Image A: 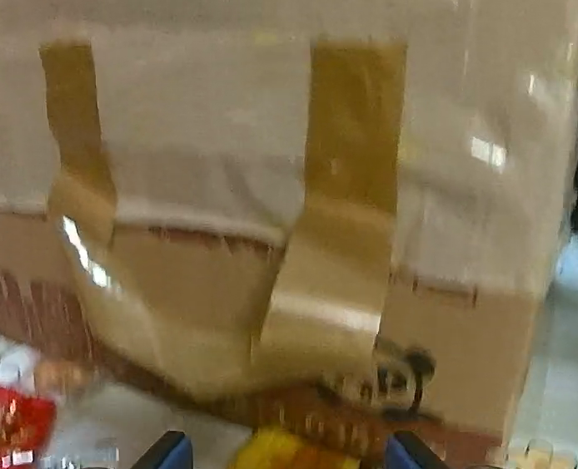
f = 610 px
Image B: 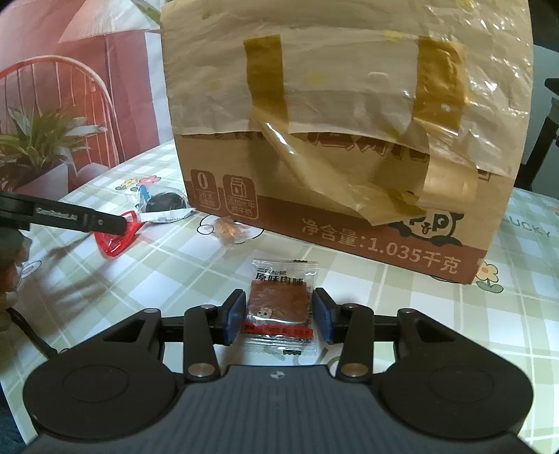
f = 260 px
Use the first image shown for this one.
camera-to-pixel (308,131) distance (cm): 18.3
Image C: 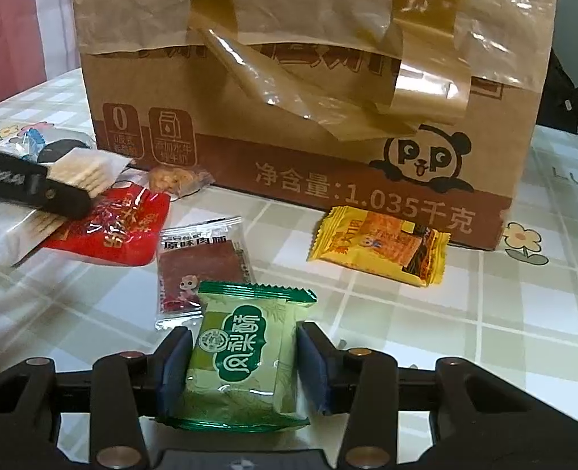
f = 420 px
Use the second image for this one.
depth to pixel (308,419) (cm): 4.1
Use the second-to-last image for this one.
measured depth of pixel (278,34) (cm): 13.0
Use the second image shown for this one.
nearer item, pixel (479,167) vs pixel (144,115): pixel (479,167)
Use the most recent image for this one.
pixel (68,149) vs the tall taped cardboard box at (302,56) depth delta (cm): 7.7
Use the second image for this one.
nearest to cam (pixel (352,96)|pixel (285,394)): pixel (285,394)
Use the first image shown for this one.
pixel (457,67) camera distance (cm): 15.9
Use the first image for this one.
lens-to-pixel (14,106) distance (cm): 23.7
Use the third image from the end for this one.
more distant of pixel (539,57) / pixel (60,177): pixel (60,177)
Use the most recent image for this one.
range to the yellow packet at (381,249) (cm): 20.2
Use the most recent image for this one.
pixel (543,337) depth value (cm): 16.9
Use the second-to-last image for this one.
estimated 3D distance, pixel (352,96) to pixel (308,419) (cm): 15.2
